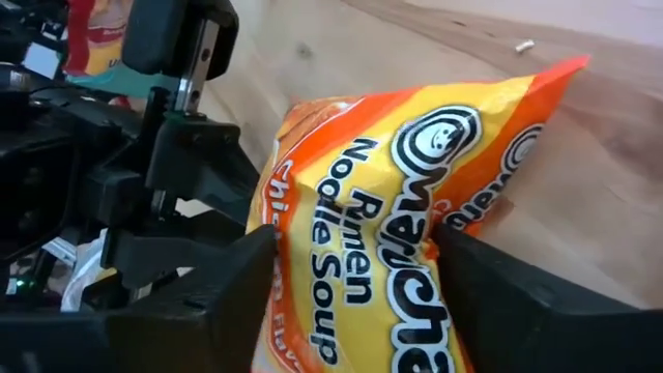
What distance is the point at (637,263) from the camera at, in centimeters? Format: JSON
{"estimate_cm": 8.7}
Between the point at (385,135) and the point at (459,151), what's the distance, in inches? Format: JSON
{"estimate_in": 0.7}
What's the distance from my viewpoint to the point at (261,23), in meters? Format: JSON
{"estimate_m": 0.266}
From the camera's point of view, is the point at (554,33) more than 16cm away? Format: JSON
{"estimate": false}
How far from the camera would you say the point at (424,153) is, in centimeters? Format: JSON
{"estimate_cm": 8.2}
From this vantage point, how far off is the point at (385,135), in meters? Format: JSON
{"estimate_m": 0.089}
